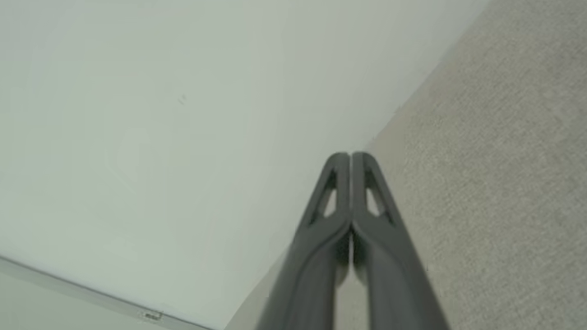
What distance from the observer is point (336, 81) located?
0.653 meters

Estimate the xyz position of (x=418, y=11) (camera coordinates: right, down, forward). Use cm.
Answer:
(18.4, -23.0, 56.7)

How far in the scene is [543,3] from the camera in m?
0.280

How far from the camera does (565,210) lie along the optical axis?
0.189m

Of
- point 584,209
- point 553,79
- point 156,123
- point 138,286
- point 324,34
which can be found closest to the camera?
point 584,209

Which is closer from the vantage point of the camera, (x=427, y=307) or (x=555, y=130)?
(x=427, y=307)

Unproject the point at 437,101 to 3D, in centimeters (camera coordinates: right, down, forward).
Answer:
(13.7, -6.1, 36.7)

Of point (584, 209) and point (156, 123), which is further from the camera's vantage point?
point (156, 123)

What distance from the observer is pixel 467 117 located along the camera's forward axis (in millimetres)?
304

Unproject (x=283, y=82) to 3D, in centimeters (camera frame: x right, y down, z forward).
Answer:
(-1.6, -13.9, 66.9)

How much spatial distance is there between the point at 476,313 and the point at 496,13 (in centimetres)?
27.3

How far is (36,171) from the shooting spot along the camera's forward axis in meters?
0.868

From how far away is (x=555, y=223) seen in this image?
0.192 meters

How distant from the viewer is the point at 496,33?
325mm

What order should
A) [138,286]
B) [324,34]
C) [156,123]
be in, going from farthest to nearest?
[138,286] → [156,123] → [324,34]

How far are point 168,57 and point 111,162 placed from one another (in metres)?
0.273

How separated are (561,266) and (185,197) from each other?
2.492ft

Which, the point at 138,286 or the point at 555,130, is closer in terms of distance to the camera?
the point at 555,130

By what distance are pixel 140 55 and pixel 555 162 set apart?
64.1 cm

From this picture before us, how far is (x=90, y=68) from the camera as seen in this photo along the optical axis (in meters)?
0.710

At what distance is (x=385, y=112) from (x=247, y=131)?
0.249 meters

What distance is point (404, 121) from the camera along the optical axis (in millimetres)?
416
